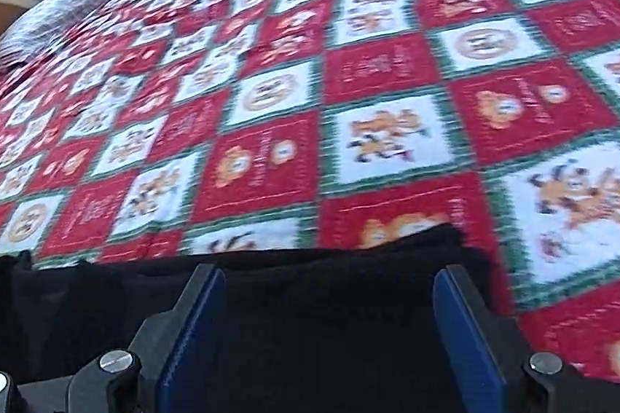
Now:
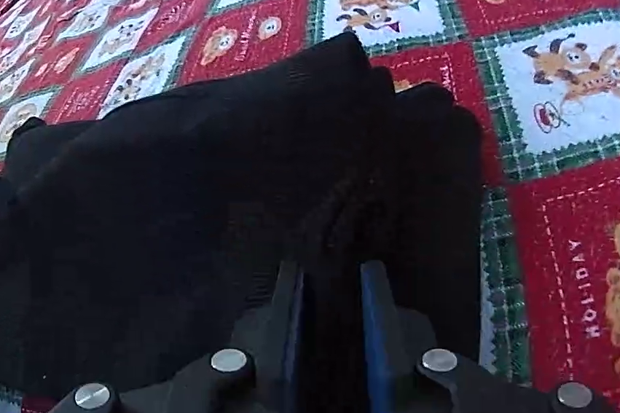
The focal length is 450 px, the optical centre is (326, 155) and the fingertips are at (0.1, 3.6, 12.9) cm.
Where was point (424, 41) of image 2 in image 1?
[435, 171]
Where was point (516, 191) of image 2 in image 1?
[527, 321]
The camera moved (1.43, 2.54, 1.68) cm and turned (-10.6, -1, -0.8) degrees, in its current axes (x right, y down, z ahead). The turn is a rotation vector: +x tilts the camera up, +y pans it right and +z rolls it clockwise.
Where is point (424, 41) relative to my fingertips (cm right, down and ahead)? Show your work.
Match in image 1: (435, 171)
Lens distortion: too large to triangulate
Depth: about 23.8 cm
Right of the camera: about 5.4 cm
Down from the camera: about -6.3 cm
From the fingertips = (right, down, depth) - fingertips = (5.4, -6.3, 23.8) - (0.1, 3.6, 12.9) = (5.3, -9.9, 10.9) cm
Between the fingers? no
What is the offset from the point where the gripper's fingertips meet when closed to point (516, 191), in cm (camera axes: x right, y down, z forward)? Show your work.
Match in image 1: (527, 321)
Lens distortion: too large to triangulate
Depth: about 15.8 cm
Right of the camera: about 7.1 cm
Down from the camera: about 1.4 cm
From the fingertips = (right, down, depth) - fingertips = (7.1, 1.4, 15.8) - (0.1, 3.6, 12.9) = (7.0, -2.2, 2.9) cm
Between the fingers? no
